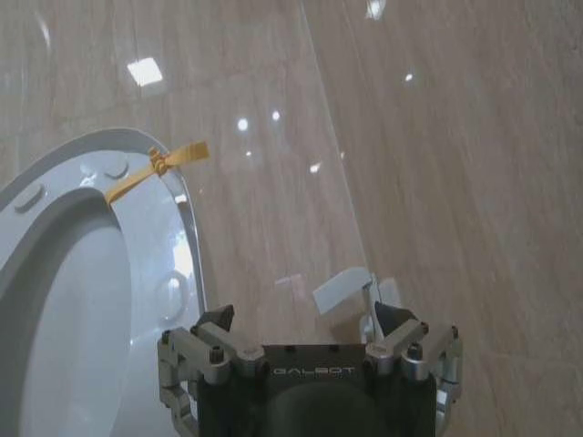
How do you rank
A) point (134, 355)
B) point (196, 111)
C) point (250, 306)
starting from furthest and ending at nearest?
point (196, 111), point (250, 306), point (134, 355)

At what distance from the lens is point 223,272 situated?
62.0cm

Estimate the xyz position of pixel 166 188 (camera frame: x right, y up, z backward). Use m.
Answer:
(-0.178, 0.040, -0.403)

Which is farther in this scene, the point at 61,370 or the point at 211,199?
the point at 211,199

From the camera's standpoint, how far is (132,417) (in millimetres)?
285

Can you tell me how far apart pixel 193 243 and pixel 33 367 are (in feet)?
0.915

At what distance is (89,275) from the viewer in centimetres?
42.9

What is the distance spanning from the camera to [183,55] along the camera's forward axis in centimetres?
77.1

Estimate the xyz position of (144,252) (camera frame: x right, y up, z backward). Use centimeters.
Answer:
(-18.9, -2.3, -36.6)

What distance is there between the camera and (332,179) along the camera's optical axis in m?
0.683

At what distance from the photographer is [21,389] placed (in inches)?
15.72

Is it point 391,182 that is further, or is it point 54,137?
point 54,137

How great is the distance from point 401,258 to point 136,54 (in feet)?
2.508

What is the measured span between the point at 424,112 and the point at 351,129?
10.36 inches

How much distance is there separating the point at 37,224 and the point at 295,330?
0.440 meters

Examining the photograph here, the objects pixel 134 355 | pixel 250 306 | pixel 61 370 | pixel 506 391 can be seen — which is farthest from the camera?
pixel 250 306

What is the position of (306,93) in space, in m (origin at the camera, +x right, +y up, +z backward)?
(0.030, 0.260, -0.752)

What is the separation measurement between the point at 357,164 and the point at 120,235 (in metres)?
0.419

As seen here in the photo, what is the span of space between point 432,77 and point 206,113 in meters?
0.579

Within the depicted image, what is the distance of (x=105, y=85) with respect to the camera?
744 millimetres

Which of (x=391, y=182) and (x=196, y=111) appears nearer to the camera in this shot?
(x=391, y=182)

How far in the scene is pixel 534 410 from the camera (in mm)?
217

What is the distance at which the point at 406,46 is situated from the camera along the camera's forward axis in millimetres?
324
